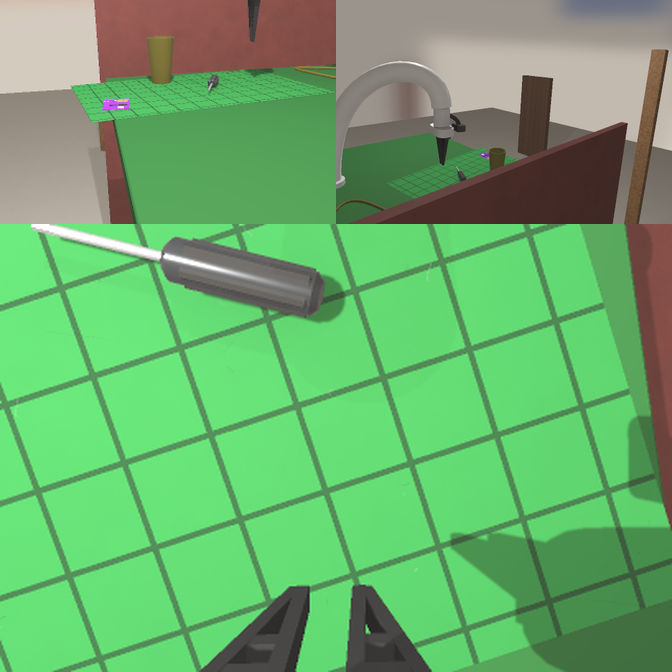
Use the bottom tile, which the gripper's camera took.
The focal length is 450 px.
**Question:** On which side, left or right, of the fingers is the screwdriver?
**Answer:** left

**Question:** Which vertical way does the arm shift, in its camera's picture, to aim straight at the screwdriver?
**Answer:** up

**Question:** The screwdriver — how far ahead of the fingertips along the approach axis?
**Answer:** 7.9 cm

